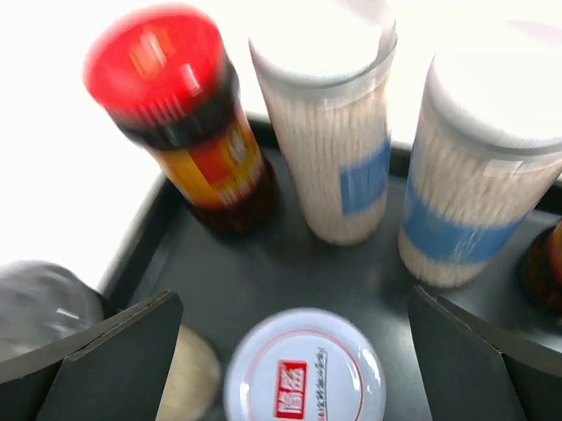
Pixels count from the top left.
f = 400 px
need width of the red-capped jar seen at x=161, y=75
[centimetres] Use a full sentence.
Answer:
Width-wise, the red-capped jar seen at x=161, y=75 comes in at 5.6 cm.
Find which of the white lid seen at x=519, y=85 and the red-capped jar seen at x=161, y=75 lies farther from the camera. Use a full sentence.
Answer:
Of the white lid seen at x=519, y=85 and the red-capped jar seen at x=161, y=75, the one farther from the camera is the red-capped jar.
What is the real-world size of the red-capped jar seen at x=161, y=75 at its longest, in centimetres? Use a full sentence.
Answer:
The longest side of the red-capped jar seen at x=161, y=75 is approximately 13.9 cm.
